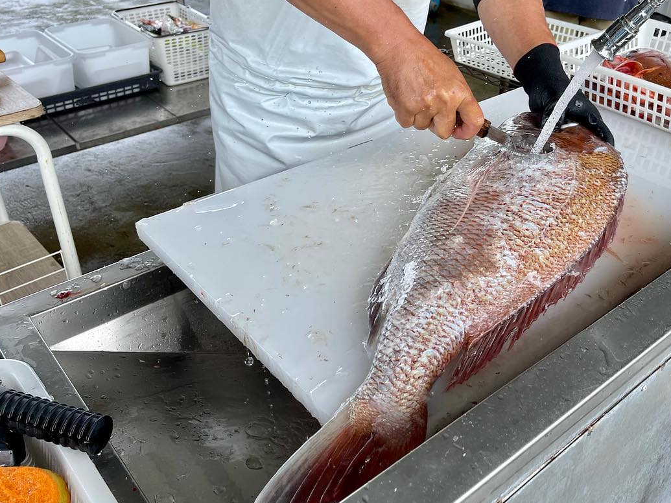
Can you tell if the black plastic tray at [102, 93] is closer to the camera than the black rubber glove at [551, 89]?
no
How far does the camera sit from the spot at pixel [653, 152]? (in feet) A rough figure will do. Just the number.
5
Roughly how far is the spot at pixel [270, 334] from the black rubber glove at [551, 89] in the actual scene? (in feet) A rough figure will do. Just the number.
2
